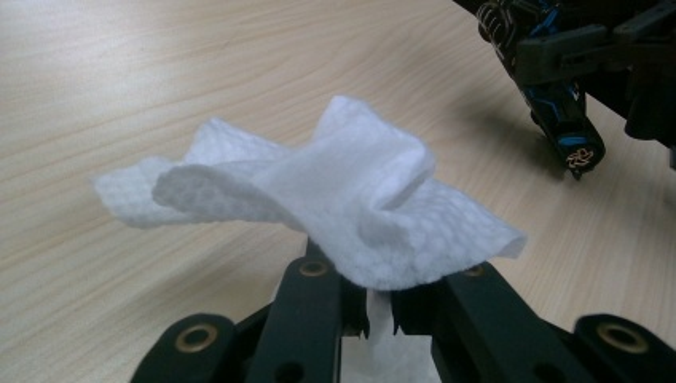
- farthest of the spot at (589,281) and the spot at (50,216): The spot at (589,281)
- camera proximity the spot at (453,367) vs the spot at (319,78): The spot at (453,367)
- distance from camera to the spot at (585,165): 25 centimeters
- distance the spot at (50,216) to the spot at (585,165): 32 centimeters
